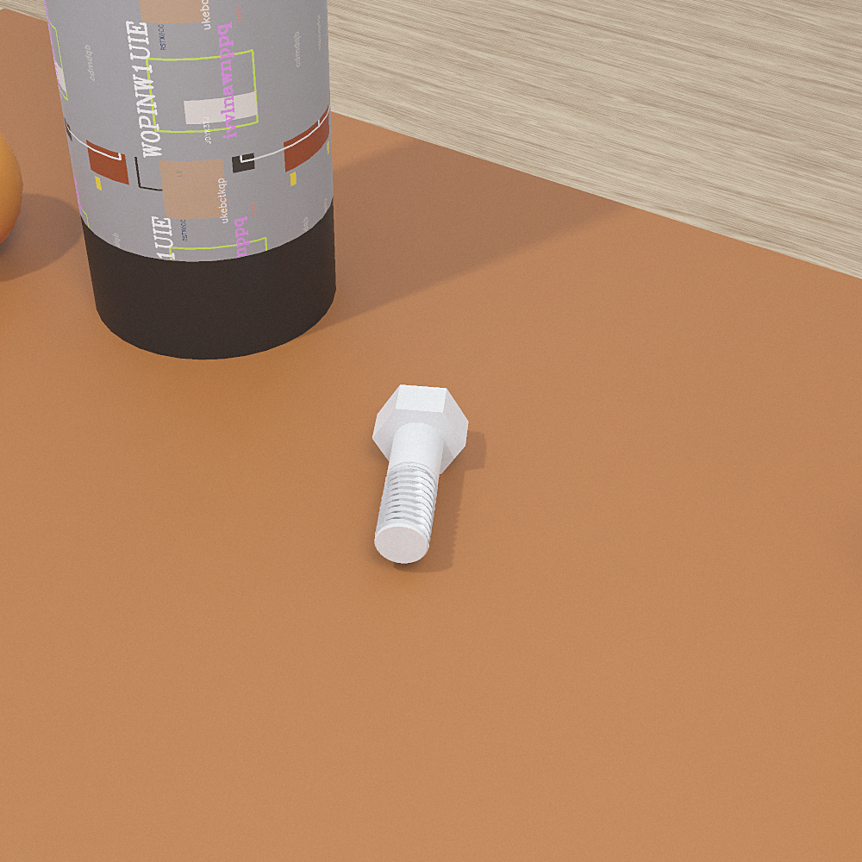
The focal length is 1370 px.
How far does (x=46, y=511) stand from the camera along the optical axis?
16.23 inches

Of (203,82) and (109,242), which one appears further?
(109,242)

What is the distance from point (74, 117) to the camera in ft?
1.414

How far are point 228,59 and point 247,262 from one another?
7.1 centimetres

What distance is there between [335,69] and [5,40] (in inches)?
67.05

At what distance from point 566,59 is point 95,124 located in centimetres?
204.1

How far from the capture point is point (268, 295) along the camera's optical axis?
46.3 cm

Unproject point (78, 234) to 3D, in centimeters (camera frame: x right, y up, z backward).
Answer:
(-13.7, 7.6, -53.2)

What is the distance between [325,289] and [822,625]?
0.684ft

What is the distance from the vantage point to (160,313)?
18.15 inches

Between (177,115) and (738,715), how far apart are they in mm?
237

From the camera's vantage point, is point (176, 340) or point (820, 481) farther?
point (176, 340)

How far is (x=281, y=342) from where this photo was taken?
478 millimetres

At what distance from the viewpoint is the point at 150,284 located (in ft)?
1.491

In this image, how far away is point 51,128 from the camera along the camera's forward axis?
59.7cm

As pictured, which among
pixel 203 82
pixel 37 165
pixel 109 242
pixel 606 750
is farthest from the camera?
pixel 37 165

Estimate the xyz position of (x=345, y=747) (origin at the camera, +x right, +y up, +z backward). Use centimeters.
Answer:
(-2.2, -8.0, -34.8)

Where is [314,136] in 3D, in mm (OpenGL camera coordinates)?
(-38, 96, -445)

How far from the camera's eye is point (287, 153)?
0.436 metres

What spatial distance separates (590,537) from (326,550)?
78 millimetres

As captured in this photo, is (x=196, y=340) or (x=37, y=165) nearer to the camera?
(x=196, y=340)

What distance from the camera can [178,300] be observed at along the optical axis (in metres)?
0.456

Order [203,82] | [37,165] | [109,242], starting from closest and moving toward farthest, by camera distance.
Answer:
[203,82], [109,242], [37,165]
